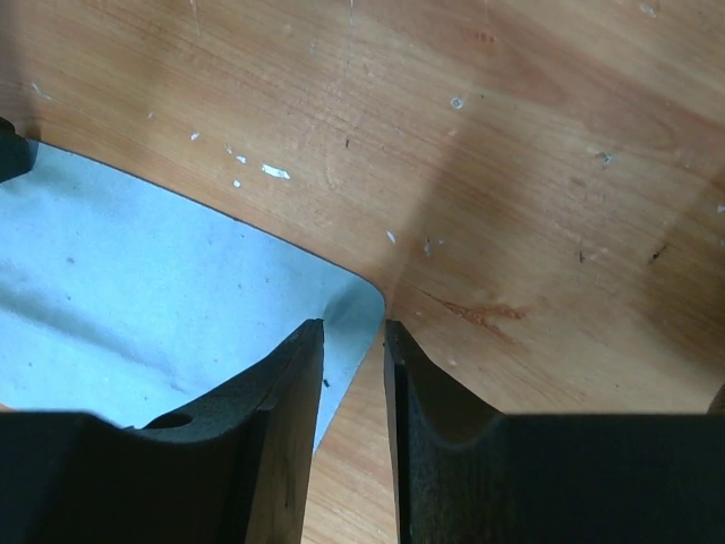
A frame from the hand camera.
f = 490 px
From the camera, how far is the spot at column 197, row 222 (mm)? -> About 154 mm.
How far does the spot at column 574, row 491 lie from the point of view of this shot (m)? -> About 0.030 m.
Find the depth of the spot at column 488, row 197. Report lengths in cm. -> About 12.9 cm.
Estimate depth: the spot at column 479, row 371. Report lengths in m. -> About 0.150 m.
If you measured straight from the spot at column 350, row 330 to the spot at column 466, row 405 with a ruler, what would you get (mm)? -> About 77 mm.
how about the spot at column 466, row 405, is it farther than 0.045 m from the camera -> Yes.
